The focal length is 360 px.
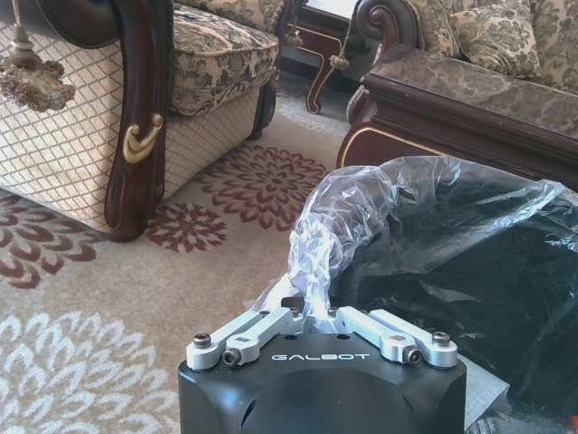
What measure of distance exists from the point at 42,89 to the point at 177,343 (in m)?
0.48

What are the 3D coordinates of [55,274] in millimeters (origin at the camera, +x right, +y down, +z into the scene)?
(-493, 121, 748)

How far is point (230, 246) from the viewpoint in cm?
95.6

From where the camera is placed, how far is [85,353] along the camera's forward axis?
2.061 feet

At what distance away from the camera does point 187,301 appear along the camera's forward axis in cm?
77.6

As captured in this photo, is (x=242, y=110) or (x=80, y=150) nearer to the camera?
(x=80, y=150)

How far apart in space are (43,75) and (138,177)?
311mm

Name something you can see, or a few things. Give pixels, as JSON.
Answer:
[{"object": "crinkled clear liner", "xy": [380, 217]}]

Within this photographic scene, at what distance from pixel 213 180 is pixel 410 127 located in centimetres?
70.9

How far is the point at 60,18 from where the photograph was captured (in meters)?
0.50

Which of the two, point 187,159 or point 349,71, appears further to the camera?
point 349,71

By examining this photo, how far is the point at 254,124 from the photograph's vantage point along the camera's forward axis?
145.4 cm

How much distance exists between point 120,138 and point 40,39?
197mm

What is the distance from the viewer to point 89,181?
728 millimetres

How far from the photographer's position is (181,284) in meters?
0.81

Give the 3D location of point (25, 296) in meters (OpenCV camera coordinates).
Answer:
(-0.515, 0.156, 0.691)

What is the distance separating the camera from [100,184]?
729 mm

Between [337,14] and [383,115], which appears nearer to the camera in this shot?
[383,115]
